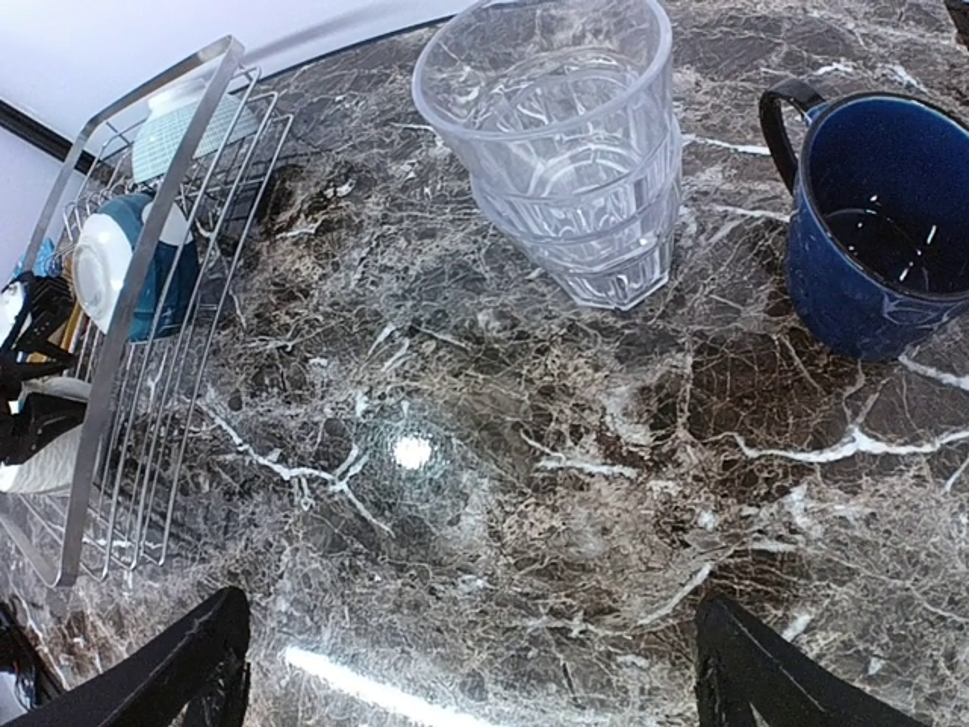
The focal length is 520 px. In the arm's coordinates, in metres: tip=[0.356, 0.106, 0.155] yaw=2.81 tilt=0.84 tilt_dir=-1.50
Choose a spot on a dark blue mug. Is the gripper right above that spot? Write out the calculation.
Dark blue mug: at (880, 177)
Where the gripper would land: (599, 566)
Offset right in the picture ~ 0.153 m
Offset up in the picture ~ 0.152 m
Picture right, in the arm's axes = (cos(yaw), sin(yaw)) = (cos(2.81), sin(2.81)) = (-0.946, 0.326)
Picture up, in the arm's axes = (-sin(yaw), cos(yaw)) = (-0.326, -0.946)
Move = offset right * picture right + offset up * picture up = 0.153 * (-0.946, 0.326) + 0.152 * (-0.326, -0.946) = (-0.194, -0.094) m
Goal = tip + move = (0.356, 0.106) + (-0.194, -0.094) = (0.162, 0.012) m
Length of the move = sqrt((-0.194)**2 + (-0.094)**2) = 0.216 m
Lined up (within 0.02 m)? 0.216 >= 0.02, so no
